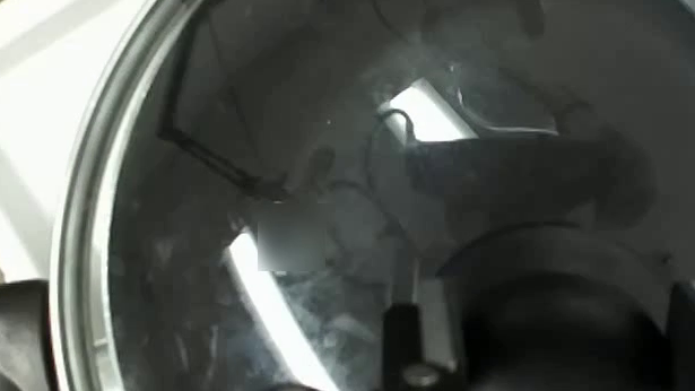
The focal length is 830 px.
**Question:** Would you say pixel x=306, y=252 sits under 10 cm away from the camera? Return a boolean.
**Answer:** false

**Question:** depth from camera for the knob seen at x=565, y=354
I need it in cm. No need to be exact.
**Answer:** Its depth is about 16 cm.

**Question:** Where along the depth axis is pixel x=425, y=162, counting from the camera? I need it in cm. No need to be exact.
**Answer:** Maybe 22 cm.

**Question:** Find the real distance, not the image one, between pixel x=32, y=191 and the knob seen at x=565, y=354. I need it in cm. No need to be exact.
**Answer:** Somewhere around 26 cm.

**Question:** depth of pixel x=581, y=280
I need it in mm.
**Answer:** 166 mm.

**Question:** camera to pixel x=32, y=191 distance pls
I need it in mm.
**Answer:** Depth: 354 mm.

